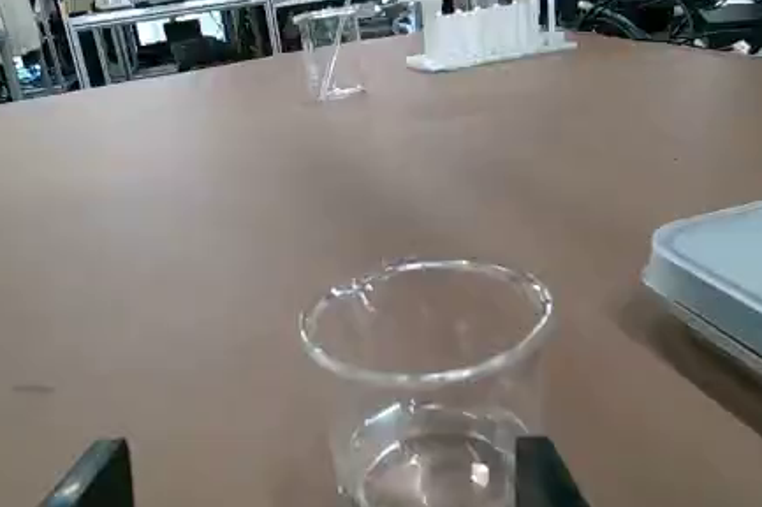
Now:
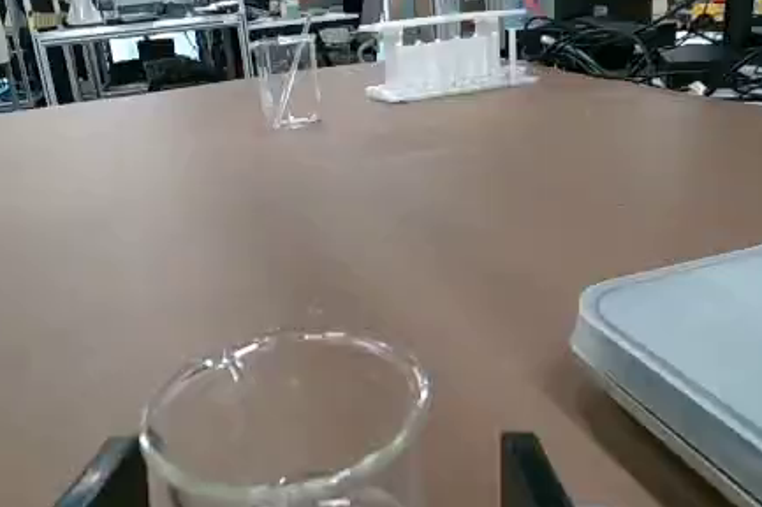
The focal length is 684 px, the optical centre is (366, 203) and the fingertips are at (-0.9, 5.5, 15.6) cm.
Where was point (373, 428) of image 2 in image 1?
[492, 340]
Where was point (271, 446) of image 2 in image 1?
[402, 354]
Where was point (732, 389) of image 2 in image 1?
out of view
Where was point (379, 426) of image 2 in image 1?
[497, 339]
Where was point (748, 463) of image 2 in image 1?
out of view
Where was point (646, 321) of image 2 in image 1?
[721, 253]
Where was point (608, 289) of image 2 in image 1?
[681, 227]
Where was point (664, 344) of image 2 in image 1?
[741, 272]
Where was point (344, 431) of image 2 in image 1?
[465, 340]
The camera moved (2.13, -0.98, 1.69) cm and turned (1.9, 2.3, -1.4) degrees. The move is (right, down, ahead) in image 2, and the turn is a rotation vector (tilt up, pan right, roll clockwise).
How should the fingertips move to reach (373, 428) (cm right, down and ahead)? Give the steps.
Same point in image 1: (492, 340)
Lens distortion: small
Without the rotation = (492, 340) rotated by (-1.9, -2.3, 1.4) degrees = (461, 366)
Shift in x = 461 - 373 = 88 px
Pixels from centre = 461 - 366 = 95 px
Depth = (focal length × move right - pixels from centre × move ahead) / shift = (684 × 2.13 - 95 × 1.69) / 88 = (1456.92 - 160.55) / 88 = 1296.37 / 88 = 14.7 cm
Right of the camera = (x - centre x) × depth / focal length = (373 - 366) × 14.7 / 684 = 0.2 cm
Down from the camera = (y - centre y) × depth / focal length = (428 - 203) × 14.7 / 684 = 4.8 cm
Offset = (right, down, depth) - fingertips = (0.2, 4.8, 14.7) - (-0.9, 5.5, 15.6) = (1.1, -0.7, -0.9) cm
Between the fingers? yes
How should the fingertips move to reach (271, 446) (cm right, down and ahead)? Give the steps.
Same point in image 1: (402, 354)
Lens distortion: small
Without the rotation = (402, 354) rotated by (-1.9, -2.3, 1.4) degrees = (371, 378)
Shift in x = 371 - 271 = 100 px
Pixels from centre = 371 - 366 = 5 px
Depth = (focal length × move right - pixels from centre × move ahead) / shift = (684 × 2.13 - 5 × 1.69) / 100 = (1456.92 - 8.45) / 100 = 1448.47 / 100 = 14.5 cm
Right of the camera = (x - centre x) × depth / focal length = (271 - 366) × 14.5 / 684 = -2.0 cm
Down from the camera = (y - centre y) × depth / focal length = (446 - 203) × 14.5 / 684 = 5.2 cm
Offset = (right, down, depth) - fingertips = (-2.0, 5.2, 14.5) - (-0.9, 5.5, 15.6) = (-1.1, -0.3, -1.1) cm
Between the fingers? yes
